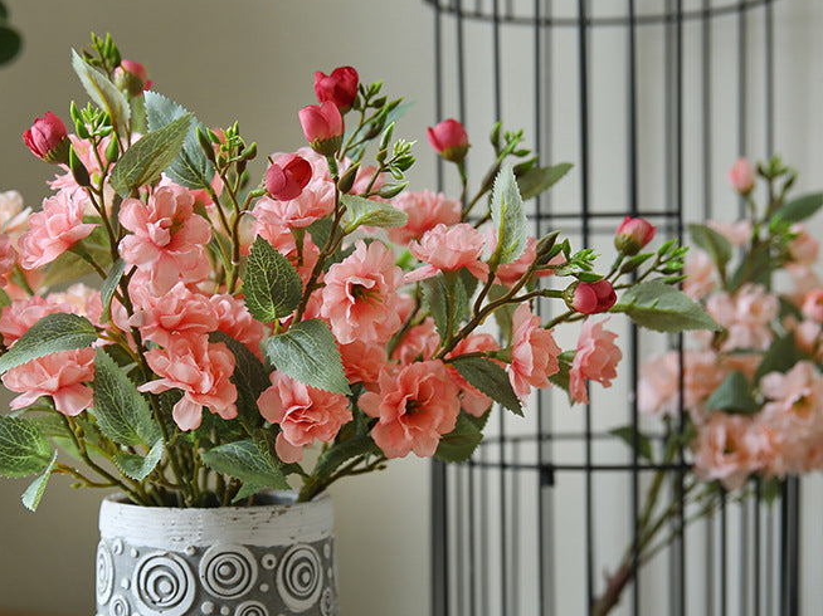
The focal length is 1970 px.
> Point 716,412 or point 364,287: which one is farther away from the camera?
Point 716,412 is more distant.
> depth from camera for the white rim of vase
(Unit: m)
The camera is 0.951 m from the white rim of vase.
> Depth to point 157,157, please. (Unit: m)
Roughly 0.890 m from the viewpoint.
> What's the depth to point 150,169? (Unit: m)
Roughly 0.893 m from the viewpoint.
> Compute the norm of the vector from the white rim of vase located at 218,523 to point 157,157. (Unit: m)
That's roughly 0.182 m.
